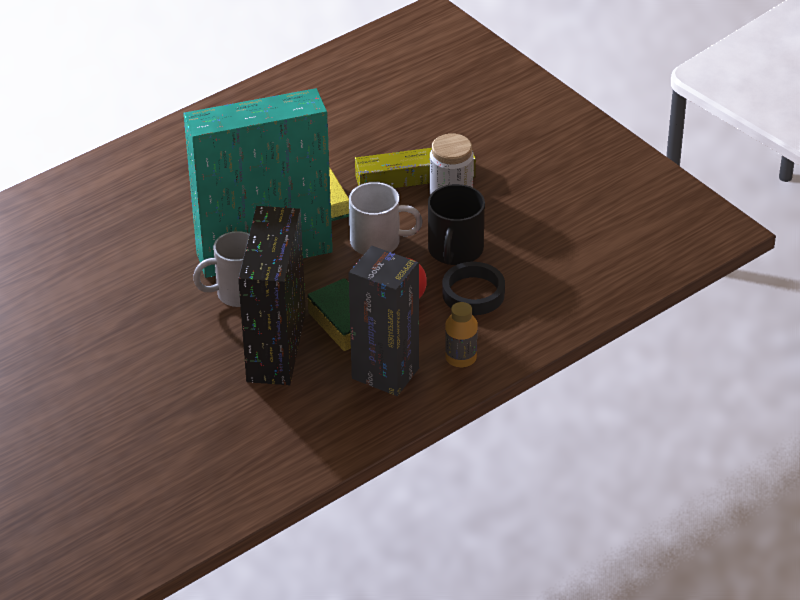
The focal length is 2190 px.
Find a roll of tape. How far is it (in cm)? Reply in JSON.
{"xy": [474, 272], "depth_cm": 336.7}
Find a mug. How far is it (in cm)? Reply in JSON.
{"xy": [456, 224], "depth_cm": 334.0}
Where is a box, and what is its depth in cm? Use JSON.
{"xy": [384, 320], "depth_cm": 309.5}
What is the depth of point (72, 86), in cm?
484.7
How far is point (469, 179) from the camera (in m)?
3.472
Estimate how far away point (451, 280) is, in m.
3.352
